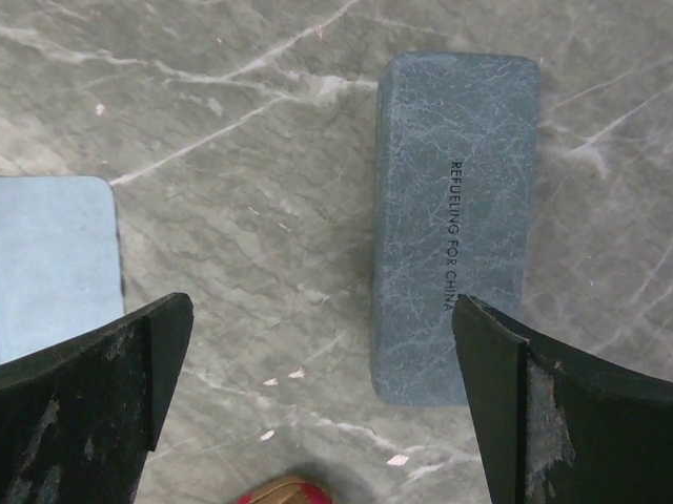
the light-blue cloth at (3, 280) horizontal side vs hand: Left
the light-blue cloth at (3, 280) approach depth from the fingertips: 5.2 cm
